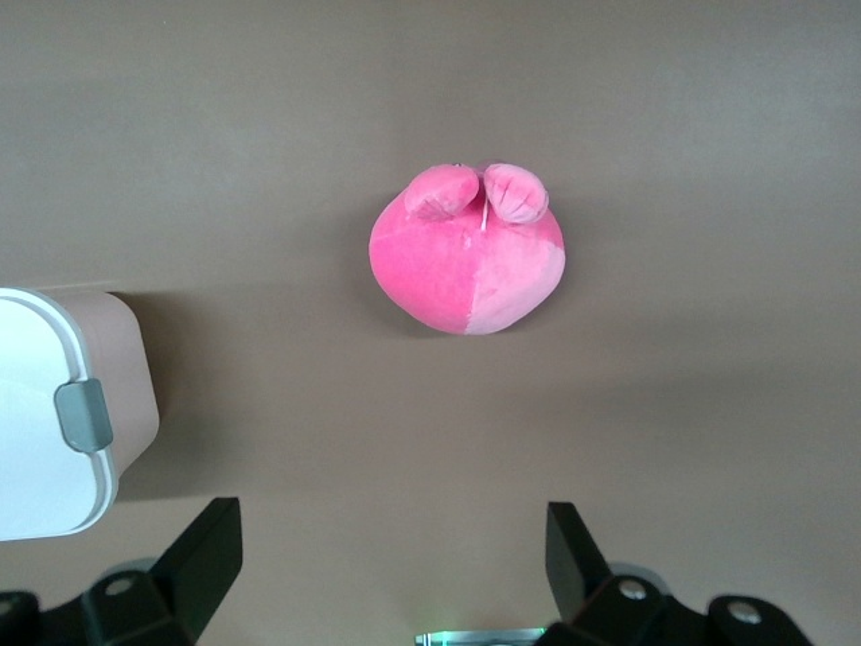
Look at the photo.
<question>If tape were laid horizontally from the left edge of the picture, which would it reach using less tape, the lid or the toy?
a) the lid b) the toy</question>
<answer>a) the lid</answer>
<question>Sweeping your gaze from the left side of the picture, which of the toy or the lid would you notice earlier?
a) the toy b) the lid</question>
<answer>b) the lid</answer>
